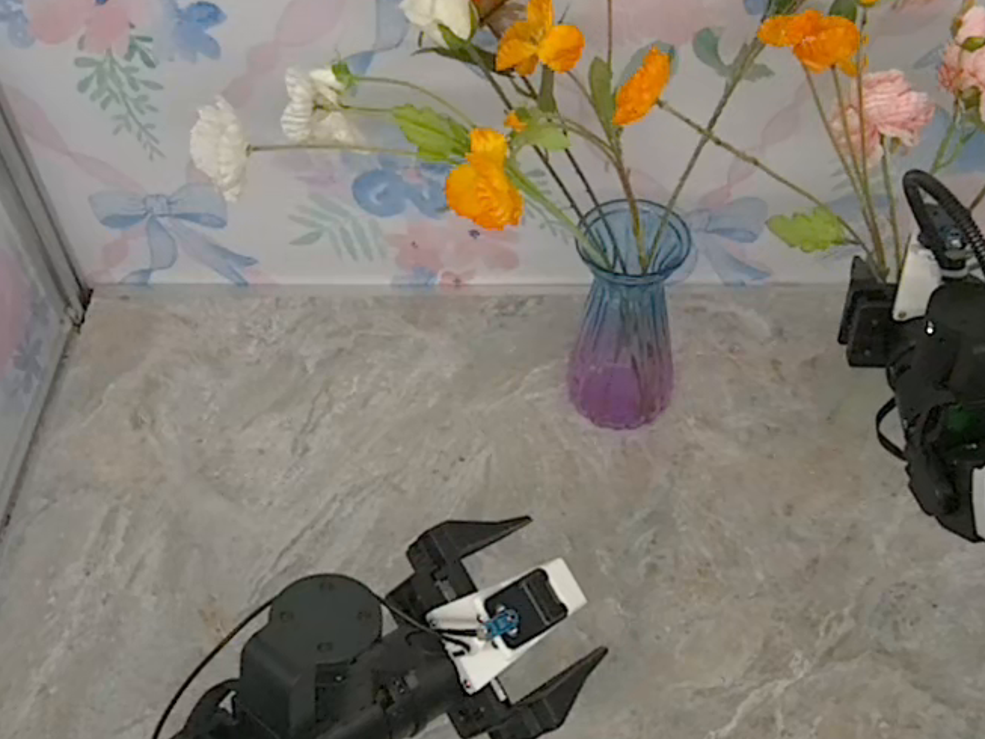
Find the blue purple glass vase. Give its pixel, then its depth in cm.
(620, 377), 108.3 cm
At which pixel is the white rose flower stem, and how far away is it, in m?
(439, 0), 0.838 m
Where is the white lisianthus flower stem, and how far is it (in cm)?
(326, 104), 81.3 cm
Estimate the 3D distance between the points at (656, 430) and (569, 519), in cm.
13.6
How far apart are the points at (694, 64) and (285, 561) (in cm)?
59.8
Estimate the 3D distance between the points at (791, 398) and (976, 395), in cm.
38.8
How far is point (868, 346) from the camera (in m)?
0.898
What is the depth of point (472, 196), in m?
0.777
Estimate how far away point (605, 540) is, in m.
1.043
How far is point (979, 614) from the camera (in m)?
0.998
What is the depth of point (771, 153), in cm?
112.6
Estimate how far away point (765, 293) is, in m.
1.248
